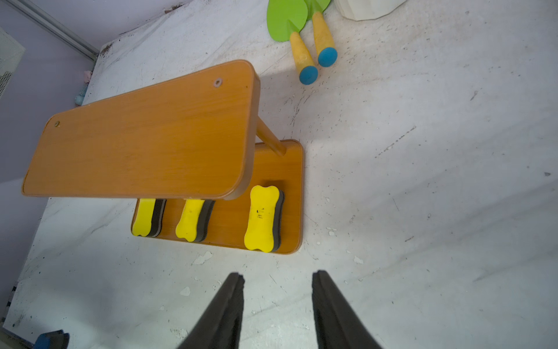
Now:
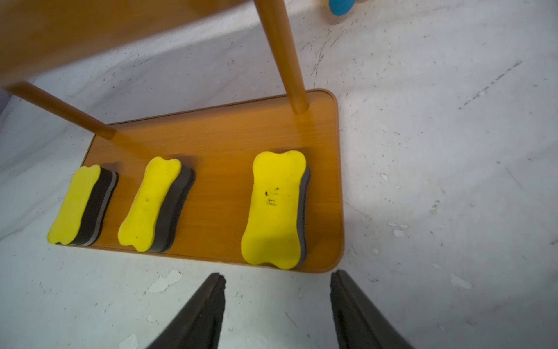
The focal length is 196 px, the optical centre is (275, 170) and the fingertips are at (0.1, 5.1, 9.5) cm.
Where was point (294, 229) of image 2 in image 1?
[271, 232]
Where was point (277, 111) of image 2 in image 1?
[267, 153]
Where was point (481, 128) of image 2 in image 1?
[384, 171]
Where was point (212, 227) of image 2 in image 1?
[228, 227]
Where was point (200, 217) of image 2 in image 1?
[221, 221]
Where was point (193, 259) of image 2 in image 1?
[218, 245]
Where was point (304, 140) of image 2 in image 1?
[281, 174]
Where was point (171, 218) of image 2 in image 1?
[204, 222]
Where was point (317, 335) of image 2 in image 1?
[285, 286]
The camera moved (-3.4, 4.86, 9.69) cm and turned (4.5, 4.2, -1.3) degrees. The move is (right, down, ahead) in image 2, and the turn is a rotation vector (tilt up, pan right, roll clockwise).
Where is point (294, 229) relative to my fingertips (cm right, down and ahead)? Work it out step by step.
In image 1: (271, 232)
Lens distortion: small
Without the rotation = (271, 232) rotated by (-4.5, -4.2, 1.3) degrees = (255, 249)
Parallax in x = 255 − 294 = -39 px
Pixels from centre = 255 − 275 = -20 px
Depth = (focal length × move right − pixels from centre × move ahead) / parallax = (196 × (-3.4) − (-20) × 9.69) / (-39) = (-666.4 − (-193.8)) / (-39) = -472.6 / (-39) = 12.1 cm
Right of the camera ≈ 1.1 cm
Down from the camera ≈ 3.4 cm
From the fingertips = (right, down, depth) − fingertips = (1.1, 3.4, 12.1) − (0.1, 5.1, 9.5) = (1.0, -1.7, 2.6) cm
Is that point where the fingertips would close? no
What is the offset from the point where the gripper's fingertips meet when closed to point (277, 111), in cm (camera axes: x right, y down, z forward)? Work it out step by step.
In image 1: (267, 153)
Lens distortion: small
Without the rotation = (267, 153) rotated by (-4.5, -4.2, 1.3) degrees = (253, 168)
Parallax in y = 168 − 111 = 57 px
Pixels from centre = 168 − 170 = -2 px
Depth = (focal length × move down − pixels from centre × move ahead) / parallax = (196 × 4.86 − (-2) × 9.69) / 57 = (952.56 − (-19.38)) / 57 = 971.94 / 57 = 17.1 cm
Right of the camera ≈ 0.2 cm
Down from the camera ≈ -4.8 cm
From the fingertips = (right, down, depth) − fingertips = (0.2, -4.8, 17.1) − (0.1, 5.1, 9.5) = (0.1, -9.9, 7.6) cm
Is that point where the fingertips would close? no
